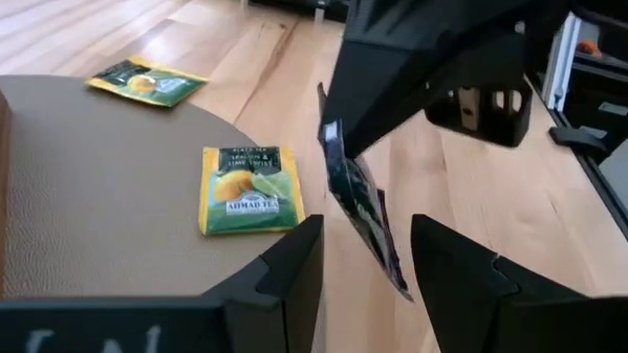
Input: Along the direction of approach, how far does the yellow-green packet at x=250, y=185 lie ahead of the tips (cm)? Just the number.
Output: 11.3
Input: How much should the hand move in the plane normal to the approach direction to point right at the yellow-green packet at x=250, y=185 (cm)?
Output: left by 6.9, then down by 3.0
